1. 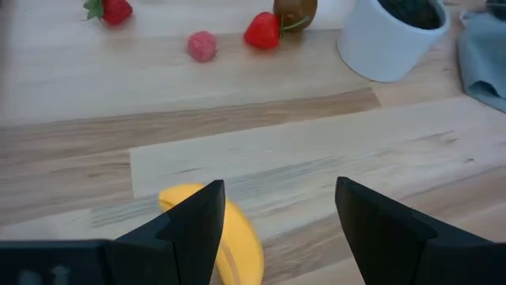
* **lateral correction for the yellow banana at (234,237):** left
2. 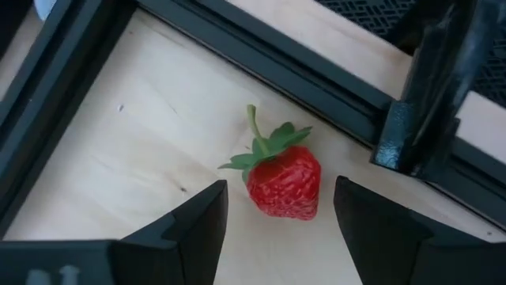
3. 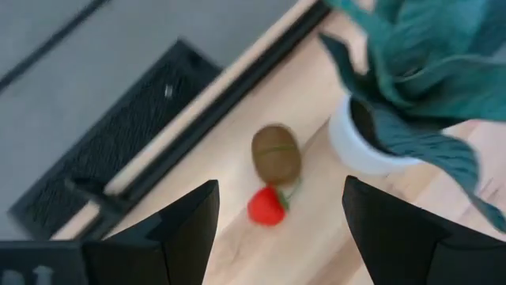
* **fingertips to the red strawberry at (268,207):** 153 millimetres
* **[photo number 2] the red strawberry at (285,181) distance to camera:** 98 millimetres
